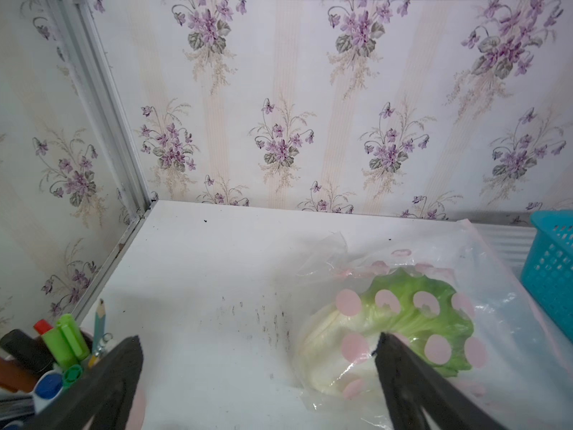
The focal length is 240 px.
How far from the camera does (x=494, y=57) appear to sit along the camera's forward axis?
40.1cm

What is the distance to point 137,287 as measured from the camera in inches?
14.31

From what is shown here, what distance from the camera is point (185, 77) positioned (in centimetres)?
38.4

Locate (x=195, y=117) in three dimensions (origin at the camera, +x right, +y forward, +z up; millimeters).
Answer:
(-168, 424, 168)

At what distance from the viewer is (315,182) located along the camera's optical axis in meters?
0.515

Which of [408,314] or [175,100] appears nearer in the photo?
[408,314]

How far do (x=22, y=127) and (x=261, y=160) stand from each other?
0.359 meters

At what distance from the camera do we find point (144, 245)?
0.423 meters

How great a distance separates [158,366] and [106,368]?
0.277m

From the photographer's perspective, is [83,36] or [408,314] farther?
[83,36]

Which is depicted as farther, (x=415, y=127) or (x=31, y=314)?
(x=415, y=127)

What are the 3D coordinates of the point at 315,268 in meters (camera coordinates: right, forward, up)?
(0.046, 0.422, -0.086)

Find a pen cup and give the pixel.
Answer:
[137, 410]

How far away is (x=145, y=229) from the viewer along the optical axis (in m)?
0.453

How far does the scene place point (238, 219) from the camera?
492mm

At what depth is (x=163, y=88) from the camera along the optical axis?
39.1cm

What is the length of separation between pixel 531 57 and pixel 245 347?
577mm

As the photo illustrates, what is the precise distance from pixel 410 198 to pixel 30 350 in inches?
24.22
